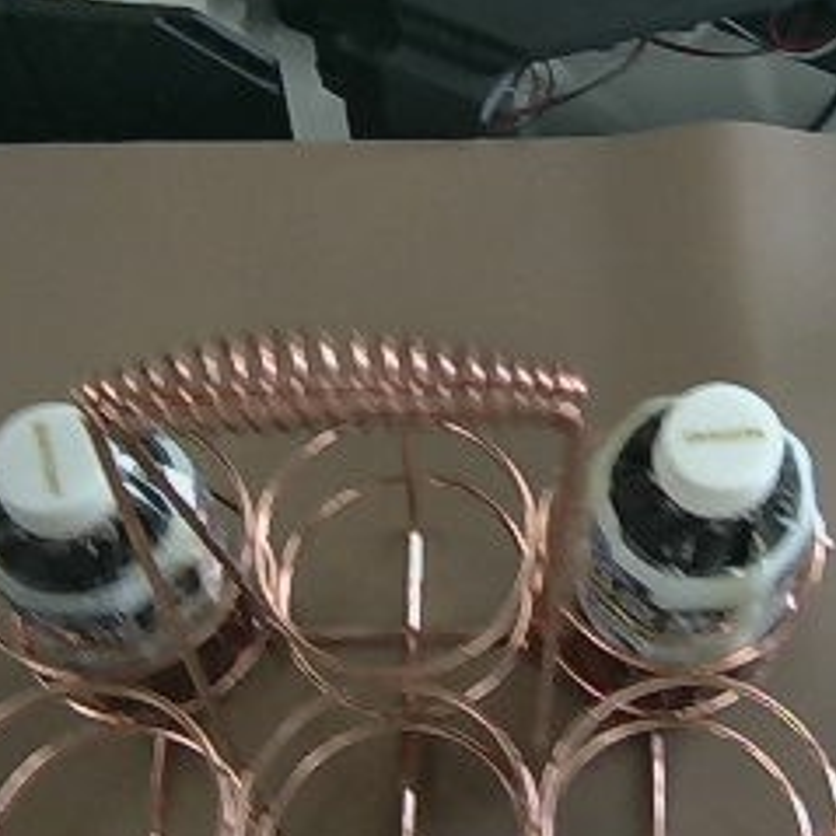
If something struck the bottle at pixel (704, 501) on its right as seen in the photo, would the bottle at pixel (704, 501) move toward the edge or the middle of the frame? The middle
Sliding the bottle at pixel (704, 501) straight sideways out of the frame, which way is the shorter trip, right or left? Right
